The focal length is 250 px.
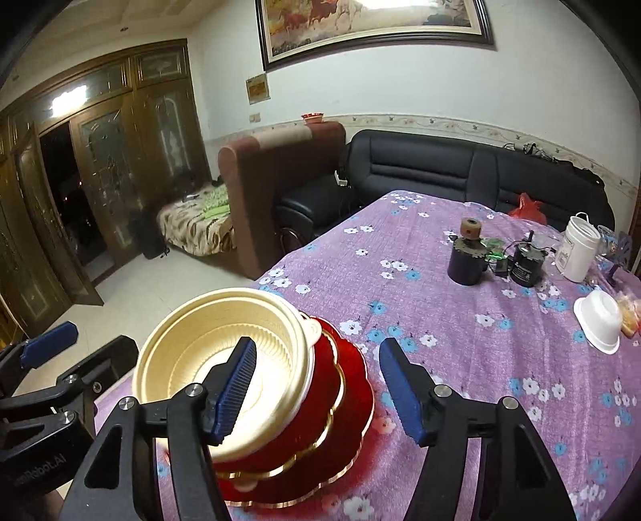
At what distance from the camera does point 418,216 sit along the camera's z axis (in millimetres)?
514

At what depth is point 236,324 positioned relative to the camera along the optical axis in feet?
0.692

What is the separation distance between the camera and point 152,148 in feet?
6.866

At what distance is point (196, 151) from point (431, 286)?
10.651 feet

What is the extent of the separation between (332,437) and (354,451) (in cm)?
2.2

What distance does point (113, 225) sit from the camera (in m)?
2.015

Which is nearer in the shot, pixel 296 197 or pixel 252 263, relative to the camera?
pixel 296 197

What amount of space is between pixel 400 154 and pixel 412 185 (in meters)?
0.216

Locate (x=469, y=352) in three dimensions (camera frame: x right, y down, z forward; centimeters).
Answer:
(17.5, 8.7, 23.5)

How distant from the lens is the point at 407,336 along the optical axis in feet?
0.884

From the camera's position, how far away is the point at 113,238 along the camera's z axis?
6.773 ft

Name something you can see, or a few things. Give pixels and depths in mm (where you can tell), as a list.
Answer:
- counter (461,353): 236 mm
- cream bowl (208,341): 207 mm
- white tub (579,249)
- small white bowl (599,325)
- dark jar (467,261): 306 mm

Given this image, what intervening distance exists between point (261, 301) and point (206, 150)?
331.9cm

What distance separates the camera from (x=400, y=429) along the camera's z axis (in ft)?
0.603

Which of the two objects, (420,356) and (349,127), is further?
(349,127)

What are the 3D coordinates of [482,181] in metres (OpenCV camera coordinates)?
(0.887, -0.507, 1.030)

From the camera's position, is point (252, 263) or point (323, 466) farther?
point (252, 263)

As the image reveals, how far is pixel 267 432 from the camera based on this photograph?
0.111 meters
